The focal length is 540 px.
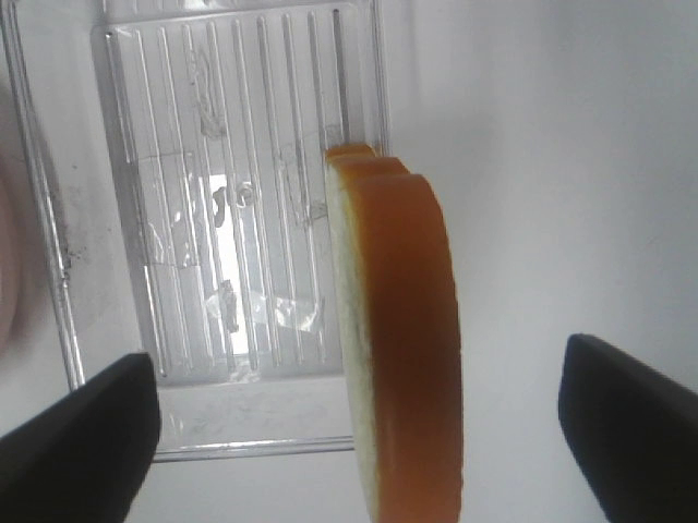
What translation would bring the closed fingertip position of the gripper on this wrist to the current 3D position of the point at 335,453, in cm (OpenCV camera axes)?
(-0.7, 7.2, 14.7)

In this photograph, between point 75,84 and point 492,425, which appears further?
point 492,425

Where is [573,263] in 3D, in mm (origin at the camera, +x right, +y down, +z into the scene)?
(99, 9, 242)

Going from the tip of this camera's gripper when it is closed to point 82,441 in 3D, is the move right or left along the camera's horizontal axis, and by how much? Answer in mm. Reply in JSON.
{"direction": "left", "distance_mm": 44}

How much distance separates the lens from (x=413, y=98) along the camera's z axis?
23.0 cm

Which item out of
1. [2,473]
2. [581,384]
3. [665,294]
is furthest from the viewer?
[665,294]

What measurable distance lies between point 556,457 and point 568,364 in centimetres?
17.4

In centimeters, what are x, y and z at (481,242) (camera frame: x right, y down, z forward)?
(5.8, 0.0, 24.2)

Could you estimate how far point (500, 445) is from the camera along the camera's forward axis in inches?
10.34

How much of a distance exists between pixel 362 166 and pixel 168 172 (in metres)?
0.124

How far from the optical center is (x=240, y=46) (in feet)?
0.751

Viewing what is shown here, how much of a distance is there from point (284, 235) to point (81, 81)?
0.109m

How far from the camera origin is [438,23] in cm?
22.2

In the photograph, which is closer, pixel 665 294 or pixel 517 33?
pixel 517 33

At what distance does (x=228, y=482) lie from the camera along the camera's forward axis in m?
0.273

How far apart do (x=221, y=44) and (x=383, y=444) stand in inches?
6.97

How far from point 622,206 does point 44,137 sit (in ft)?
0.833

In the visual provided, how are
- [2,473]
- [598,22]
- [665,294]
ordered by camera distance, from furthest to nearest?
[665,294], [598,22], [2,473]

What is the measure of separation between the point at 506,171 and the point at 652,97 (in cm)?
6.4

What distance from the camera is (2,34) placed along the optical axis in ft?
0.773

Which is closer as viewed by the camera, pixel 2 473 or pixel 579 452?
pixel 2 473

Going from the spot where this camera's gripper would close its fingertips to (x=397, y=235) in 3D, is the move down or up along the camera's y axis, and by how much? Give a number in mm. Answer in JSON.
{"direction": "up", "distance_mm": 33}

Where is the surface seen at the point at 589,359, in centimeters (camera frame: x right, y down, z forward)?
(4.7, 2.3, 10.7)

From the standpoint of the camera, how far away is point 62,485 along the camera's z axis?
0.084 m

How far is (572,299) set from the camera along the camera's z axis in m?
0.246

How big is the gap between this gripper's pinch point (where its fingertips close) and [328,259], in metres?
0.129

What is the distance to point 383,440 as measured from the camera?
0.401 feet
